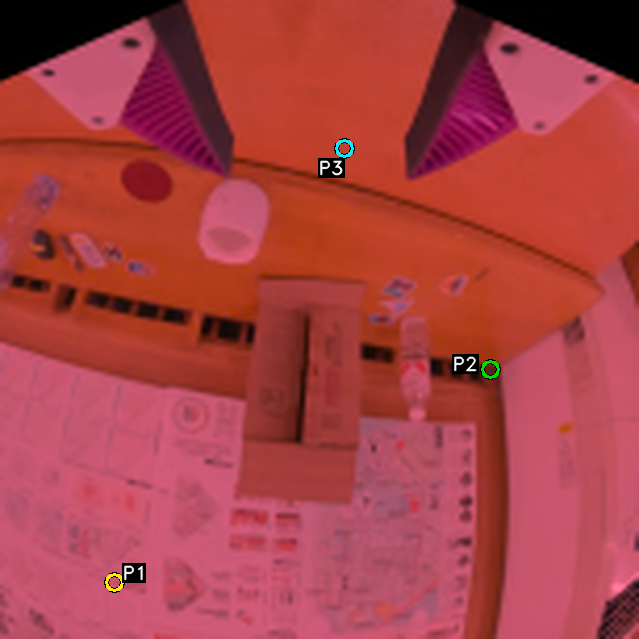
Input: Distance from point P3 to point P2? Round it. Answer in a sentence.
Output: Going straight from point P2 to point P3 covers 91 centimetres.
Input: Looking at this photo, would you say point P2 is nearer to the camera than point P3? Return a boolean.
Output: false
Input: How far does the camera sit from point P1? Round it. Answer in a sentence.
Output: The range from the camera to point P1 is 55 centimetres.
